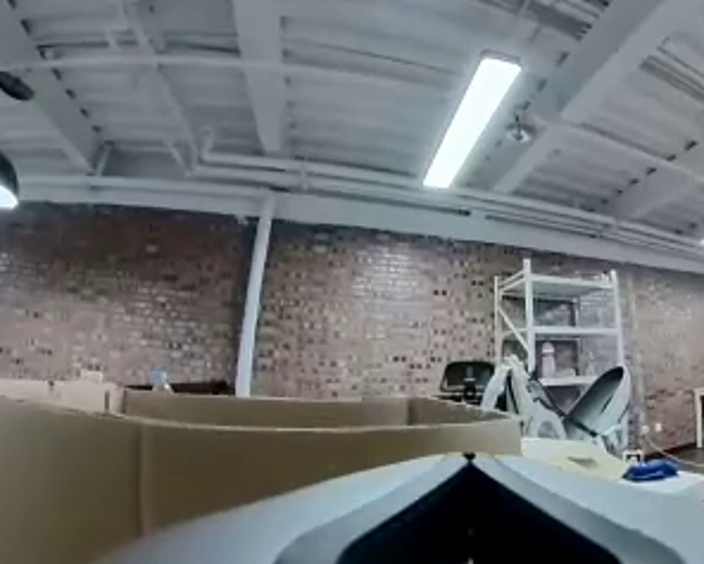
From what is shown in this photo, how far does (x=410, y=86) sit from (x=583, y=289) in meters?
2.33

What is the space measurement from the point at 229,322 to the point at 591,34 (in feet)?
10.69

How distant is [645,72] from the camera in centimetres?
160.0

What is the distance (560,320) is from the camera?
3.14 meters

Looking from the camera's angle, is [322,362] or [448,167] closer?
[448,167]

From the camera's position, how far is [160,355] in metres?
2.94

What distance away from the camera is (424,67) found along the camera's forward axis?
2104mm

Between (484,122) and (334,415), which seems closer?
(334,415)

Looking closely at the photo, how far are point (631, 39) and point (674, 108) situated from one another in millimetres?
1188

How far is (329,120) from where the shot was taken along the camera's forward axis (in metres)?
2.78

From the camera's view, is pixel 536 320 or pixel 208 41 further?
pixel 536 320

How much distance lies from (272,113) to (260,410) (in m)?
2.38

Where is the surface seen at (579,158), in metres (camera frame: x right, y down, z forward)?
(1.959, -1.141, 2.649)

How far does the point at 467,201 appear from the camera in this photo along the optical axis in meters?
2.97

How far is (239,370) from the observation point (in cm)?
281.2

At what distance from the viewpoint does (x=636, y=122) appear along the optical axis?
6.725 ft

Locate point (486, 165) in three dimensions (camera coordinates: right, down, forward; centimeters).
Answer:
(114.9, -105.6, 293.6)

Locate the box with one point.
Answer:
[134, 472]
